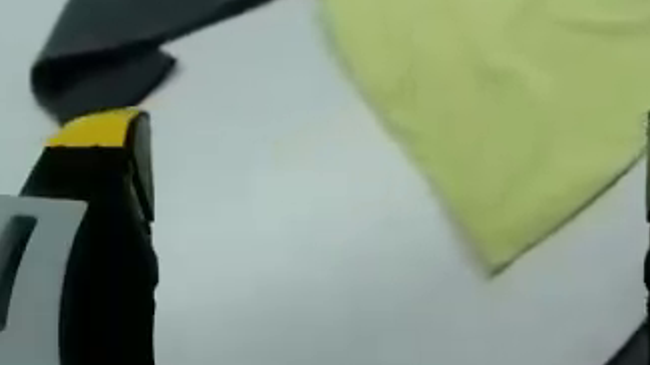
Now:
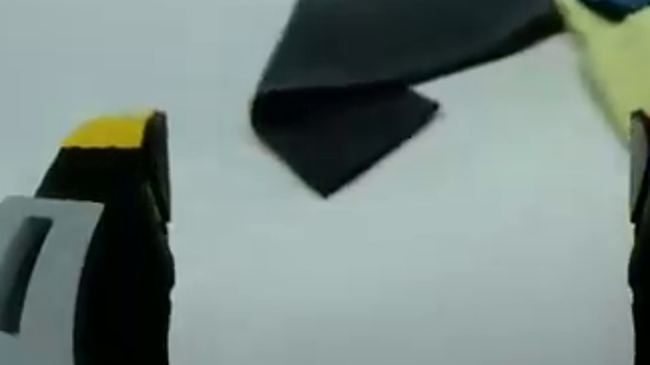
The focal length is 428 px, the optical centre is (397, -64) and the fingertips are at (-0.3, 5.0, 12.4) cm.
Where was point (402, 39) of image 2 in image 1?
[151, 4]
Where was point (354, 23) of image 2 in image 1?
out of view
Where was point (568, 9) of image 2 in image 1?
out of view
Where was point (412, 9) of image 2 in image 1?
out of view
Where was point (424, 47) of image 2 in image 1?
[167, 9]
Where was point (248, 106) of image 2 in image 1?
[30, 75]
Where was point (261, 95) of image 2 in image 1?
[38, 64]
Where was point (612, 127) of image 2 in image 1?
[343, 68]
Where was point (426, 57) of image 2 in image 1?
[167, 18]
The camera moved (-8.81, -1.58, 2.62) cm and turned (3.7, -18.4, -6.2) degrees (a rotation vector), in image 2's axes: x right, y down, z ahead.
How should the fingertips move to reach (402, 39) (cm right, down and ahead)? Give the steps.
Match in image 1: (151, 4)
Lens distortion: too large to triangulate
Depth by eye ≈ 27.6 cm
Right of the camera = (x - centre x) · depth / focal length = (402 - 397) · 27.6 / 428 = 0.3 cm
Down from the camera = (y - centre y) · depth / focal length = (39 - (-64)) · 27.6 / 428 = 6.6 cm
Offset = (right, down, depth) - fingertips = (0.3, 6.6, 27.6) - (-0.3, 5.0, 12.4) = (0.6, 1.6, 15.2) cm
Is that point where the fingertips would close? no
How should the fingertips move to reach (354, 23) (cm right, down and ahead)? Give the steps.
Match in image 1: out of view, so can't triangulate
Depth by eye ≈ 29.0 cm
Right of the camera = (x - centre x) · depth / focal length = (354 - 397) · 29.0 / 428 = -2.9 cm
Down from the camera = (y - centre y) · depth / focal length = (23 - (-64)) · 29.0 / 428 = 5.9 cm
Offset = (right, down, depth) - fingertips = (-2.9, 5.9, 29.0) - (-0.3, 5.0, 12.4) = (-2.6, 0.9, 16.6) cm
Is that point where the fingertips would close? no
